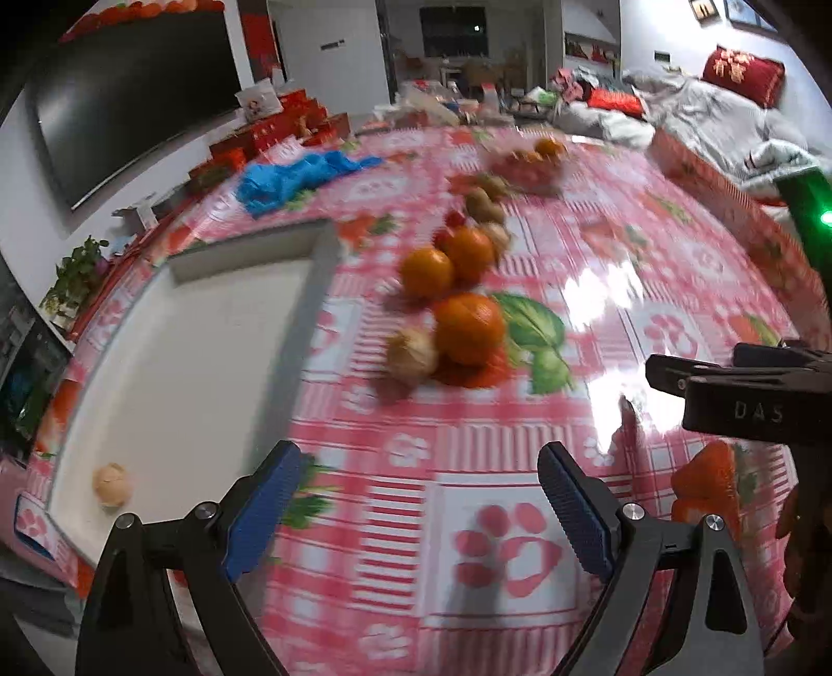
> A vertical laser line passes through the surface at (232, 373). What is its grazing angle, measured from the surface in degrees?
89 degrees
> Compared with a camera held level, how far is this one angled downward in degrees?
49 degrees
